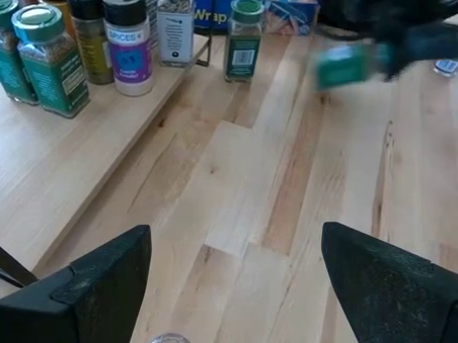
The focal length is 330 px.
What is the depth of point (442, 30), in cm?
33.2
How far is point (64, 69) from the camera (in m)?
0.333
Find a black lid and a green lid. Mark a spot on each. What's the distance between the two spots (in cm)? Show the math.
Black lid: at (123, 14), depth ≈ 32.2 cm
Green lid: at (36, 20), depth ≈ 29.8 cm
Offset across the image ≈ 7.5 cm
Depth offset = 32.2 − 29.8 = 2.4 cm
Straight-line distance = √(offset across the image² + depth offset²) = √(7.5² + 2.4²) = 7.9 cm
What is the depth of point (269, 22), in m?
0.573
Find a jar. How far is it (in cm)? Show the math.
Location: (49, 47)
Edges: (27, 71), (76, 50)
Size in pixels = √((76 − 27)² + (71 − 50)²) = 53 px
Real size ≈ 5.3 cm
Depth = focal length × real size ÷ size in pixels = 330 × 5.3 ÷ 53 = 33.0 cm
